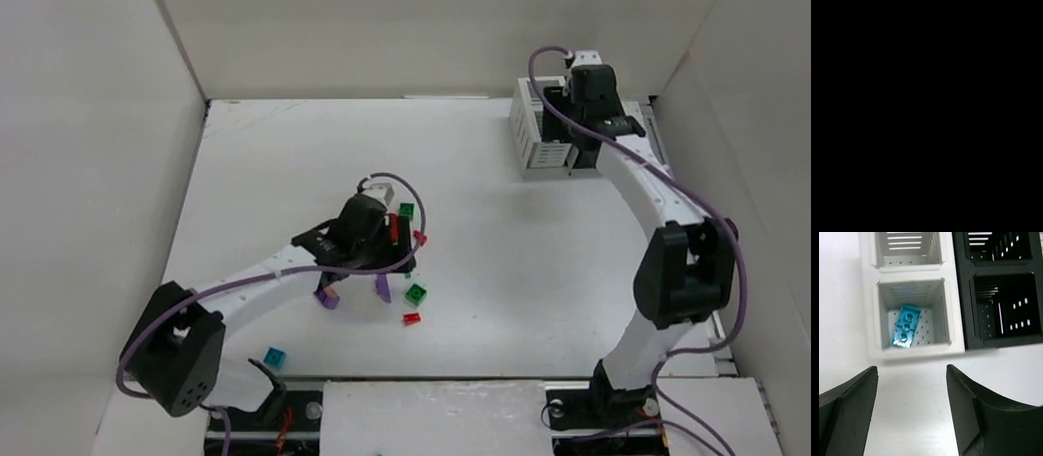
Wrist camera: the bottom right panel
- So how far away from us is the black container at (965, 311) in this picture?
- roughly 21.1 centimetres
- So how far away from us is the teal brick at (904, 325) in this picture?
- roughly 28.7 centimetres
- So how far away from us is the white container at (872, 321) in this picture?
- roughly 19.5 centimetres
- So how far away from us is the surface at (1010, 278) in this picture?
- roughly 23.3 centimetres
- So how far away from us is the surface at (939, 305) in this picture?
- roughly 24.6 centimetres
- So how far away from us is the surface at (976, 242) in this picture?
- roughly 30.7 centimetres
